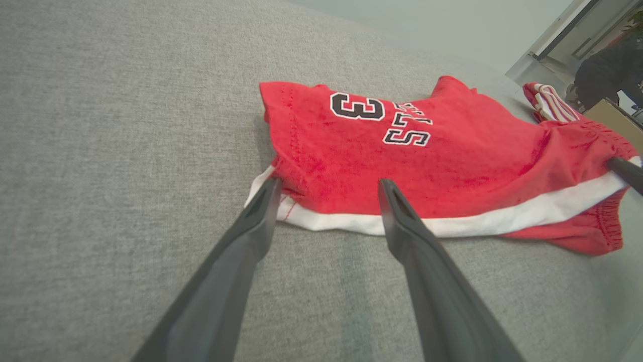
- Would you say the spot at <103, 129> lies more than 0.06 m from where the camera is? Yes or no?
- Yes.
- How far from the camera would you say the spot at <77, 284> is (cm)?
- I'd say 8 cm.
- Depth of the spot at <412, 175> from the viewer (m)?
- Approximately 0.14 m.
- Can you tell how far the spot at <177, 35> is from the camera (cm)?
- 17 cm, roughly.
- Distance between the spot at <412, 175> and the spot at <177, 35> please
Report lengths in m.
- Estimated: 0.18 m.
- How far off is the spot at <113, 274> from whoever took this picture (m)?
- Its depth is about 0.08 m.
